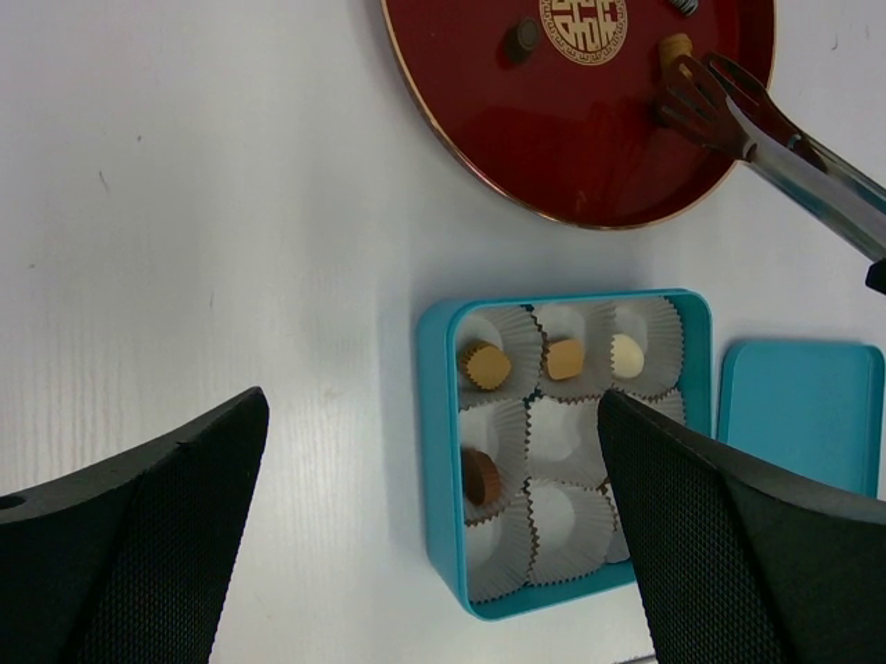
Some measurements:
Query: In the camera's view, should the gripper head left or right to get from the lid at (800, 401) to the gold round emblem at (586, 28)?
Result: left
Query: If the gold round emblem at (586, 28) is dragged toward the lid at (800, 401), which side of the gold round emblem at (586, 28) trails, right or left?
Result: left
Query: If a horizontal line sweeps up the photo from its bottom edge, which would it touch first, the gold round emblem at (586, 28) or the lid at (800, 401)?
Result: the lid
